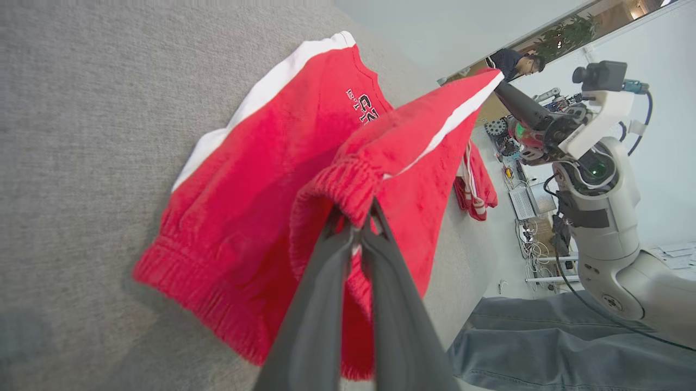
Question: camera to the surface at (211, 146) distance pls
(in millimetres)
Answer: Roughly 149 millimeters.

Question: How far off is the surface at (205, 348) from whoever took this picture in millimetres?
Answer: Roughly 123 millimeters.

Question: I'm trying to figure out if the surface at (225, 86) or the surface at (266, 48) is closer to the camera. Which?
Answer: The surface at (225, 86).

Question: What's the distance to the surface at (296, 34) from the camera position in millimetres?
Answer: Roughly 243 millimeters.

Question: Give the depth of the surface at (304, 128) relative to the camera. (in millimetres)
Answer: Roughly 204 millimeters.

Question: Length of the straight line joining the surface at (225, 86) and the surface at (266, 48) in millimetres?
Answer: Roughly 61 millimeters.

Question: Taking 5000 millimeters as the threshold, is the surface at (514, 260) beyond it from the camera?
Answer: No.

